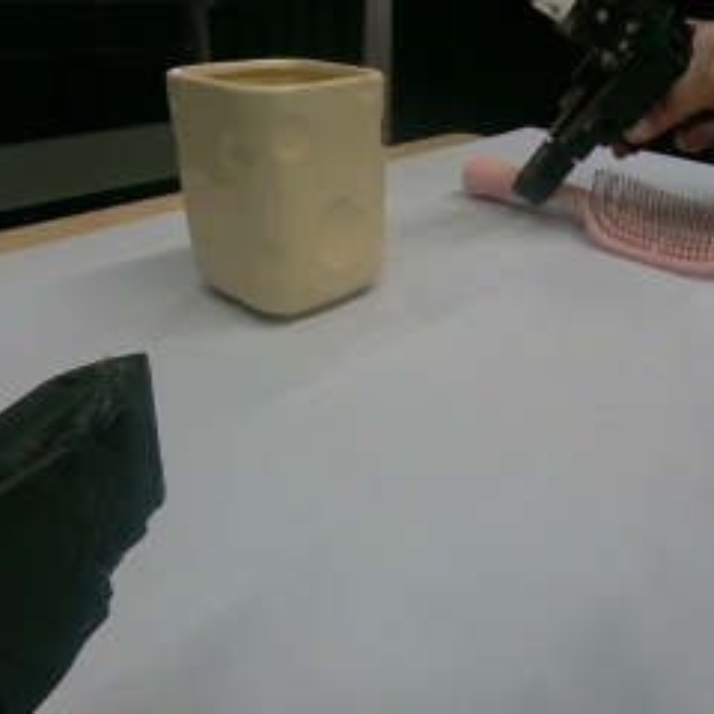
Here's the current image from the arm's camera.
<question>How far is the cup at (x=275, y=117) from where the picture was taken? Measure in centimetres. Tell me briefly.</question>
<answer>The distance from the camera to the cup at (x=275, y=117) is 26.7 centimetres.</answer>
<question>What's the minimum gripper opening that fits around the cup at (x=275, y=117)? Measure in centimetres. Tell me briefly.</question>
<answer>In reality, the cup at (x=275, y=117) is 9.7 centimetres wide.</answer>
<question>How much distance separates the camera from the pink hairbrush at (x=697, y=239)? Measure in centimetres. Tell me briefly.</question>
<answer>The camera is separated from the pink hairbrush at (x=697, y=239) by 40.9 centimetres.</answer>
